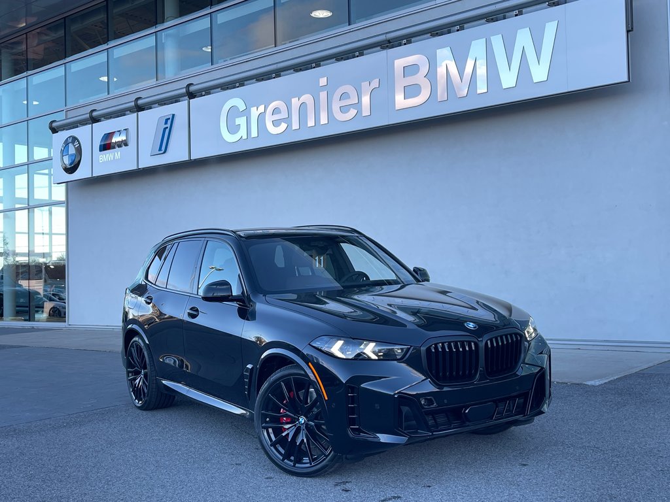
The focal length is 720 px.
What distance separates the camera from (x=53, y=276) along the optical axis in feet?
65.8

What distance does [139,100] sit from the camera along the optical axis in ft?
55.3

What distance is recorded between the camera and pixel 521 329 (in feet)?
16.2

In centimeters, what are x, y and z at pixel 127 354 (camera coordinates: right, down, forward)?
(-219, 110, 759)

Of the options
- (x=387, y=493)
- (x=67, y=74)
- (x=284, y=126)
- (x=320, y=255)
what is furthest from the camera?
(x=67, y=74)

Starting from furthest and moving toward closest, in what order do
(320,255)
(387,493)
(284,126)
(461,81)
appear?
(284,126)
(461,81)
(320,255)
(387,493)

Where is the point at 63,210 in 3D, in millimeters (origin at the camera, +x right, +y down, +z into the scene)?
(-7473, -1127, 19766)

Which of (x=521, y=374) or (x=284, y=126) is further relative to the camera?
(x=284, y=126)

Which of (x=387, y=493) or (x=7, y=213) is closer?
(x=387, y=493)

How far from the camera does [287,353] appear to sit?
4.80 meters

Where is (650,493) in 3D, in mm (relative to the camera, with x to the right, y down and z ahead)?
(1844, 1423, 4199)

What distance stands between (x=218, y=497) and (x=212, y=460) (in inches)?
34.0

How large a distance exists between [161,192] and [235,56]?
11.9 feet

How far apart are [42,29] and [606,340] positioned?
18.2 m

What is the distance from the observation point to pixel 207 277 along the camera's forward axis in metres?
6.25

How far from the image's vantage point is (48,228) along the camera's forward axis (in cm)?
2023

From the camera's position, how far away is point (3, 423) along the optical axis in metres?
7.02

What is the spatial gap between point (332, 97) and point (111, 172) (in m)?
7.16

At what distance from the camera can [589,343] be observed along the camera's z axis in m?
10.4

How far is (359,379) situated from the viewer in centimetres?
438

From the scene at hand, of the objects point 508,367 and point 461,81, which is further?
point 461,81

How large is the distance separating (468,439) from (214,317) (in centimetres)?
222

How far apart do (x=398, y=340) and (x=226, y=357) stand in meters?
1.67
